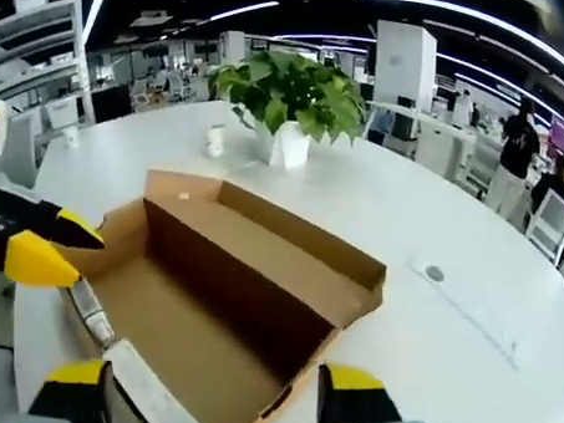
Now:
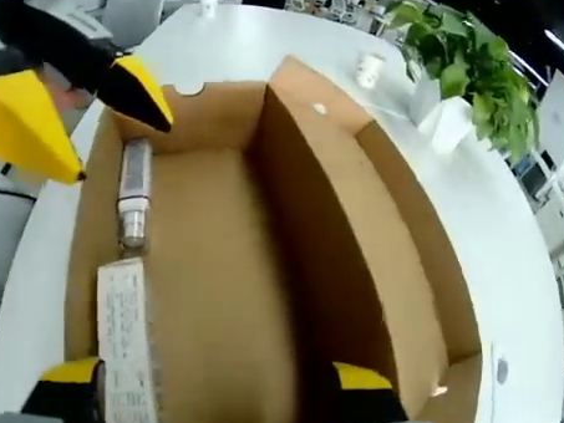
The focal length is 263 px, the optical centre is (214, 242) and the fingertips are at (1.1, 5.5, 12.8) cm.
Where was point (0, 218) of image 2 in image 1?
out of view
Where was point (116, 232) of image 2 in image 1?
[94, 340]
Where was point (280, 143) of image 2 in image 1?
[169, 234]
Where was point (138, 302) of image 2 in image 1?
[141, 362]
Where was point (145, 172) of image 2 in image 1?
[92, 295]
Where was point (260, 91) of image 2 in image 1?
[141, 204]
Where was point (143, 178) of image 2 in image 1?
[93, 299]
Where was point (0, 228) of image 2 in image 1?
out of view
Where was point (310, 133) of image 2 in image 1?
[184, 217]
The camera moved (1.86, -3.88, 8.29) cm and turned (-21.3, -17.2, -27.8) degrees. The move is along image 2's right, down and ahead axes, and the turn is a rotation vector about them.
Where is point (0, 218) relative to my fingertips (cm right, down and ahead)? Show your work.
In image 1: out of view, so can't triangulate
Depth ≈ 20.5 cm
Right of the camera ≈ -22.2 cm
Down from the camera ≈ -2.6 cm
Offset = (right, down, depth) − fingertips = (-22.2, -2.6, 20.5) − (1.1, 5.5, 12.8) = (-23.3, -8.1, 7.7) cm
Is that point where the fingertips would close? no
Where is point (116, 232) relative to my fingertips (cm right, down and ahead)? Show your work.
In image 1: (94, 340)
Lens distortion: too large to triangulate
Depth ≈ 20.5 cm
Right of the camera ≈ -8.1 cm
Down from the camera ≈ -0.9 cm
Offset = (right, down, depth) − fingertips = (-8.1, -0.9, 20.5) − (1.1, 5.5, 12.8) = (-9.2, -6.4, 7.7) cm
Is that point where the fingertips would close? no
